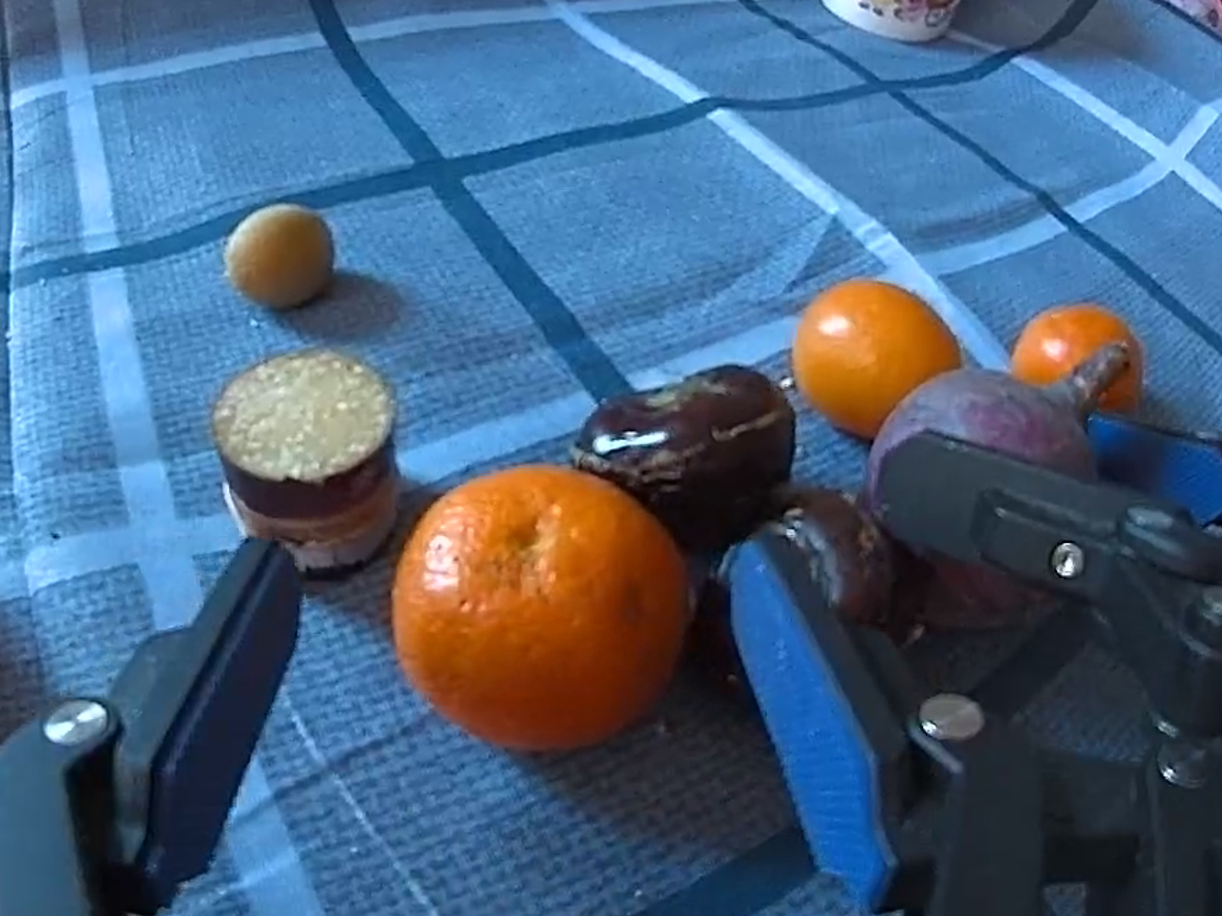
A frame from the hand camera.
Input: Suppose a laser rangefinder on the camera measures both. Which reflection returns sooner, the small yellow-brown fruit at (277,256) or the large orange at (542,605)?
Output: The large orange
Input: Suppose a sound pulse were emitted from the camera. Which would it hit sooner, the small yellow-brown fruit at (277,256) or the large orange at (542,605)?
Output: The large orange
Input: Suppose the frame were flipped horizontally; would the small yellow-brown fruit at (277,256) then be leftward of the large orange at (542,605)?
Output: No
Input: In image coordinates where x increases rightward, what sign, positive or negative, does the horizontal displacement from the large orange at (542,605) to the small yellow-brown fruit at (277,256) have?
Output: Negative
